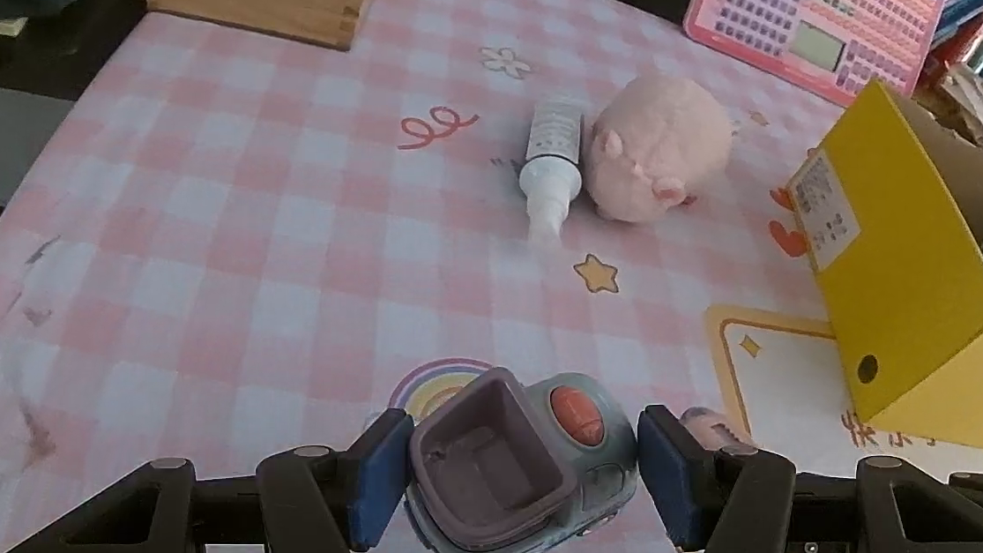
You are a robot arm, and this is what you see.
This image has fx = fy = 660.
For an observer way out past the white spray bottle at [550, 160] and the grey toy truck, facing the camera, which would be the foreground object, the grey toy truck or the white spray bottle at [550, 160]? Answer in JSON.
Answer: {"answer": "the white spray bottle"}
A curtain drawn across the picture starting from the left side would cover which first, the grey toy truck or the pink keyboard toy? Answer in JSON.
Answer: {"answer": "the grey toy truck"}
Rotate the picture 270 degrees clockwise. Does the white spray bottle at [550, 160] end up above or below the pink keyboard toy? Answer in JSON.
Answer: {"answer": "below"}
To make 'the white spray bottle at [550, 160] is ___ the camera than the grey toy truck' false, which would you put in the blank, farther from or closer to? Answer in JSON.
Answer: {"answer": "closer to"}
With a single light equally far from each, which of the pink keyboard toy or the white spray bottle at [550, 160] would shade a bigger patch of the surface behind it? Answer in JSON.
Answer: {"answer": "the pink keyboard toy"}
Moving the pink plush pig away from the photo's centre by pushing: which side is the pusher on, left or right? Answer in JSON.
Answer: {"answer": "left"}
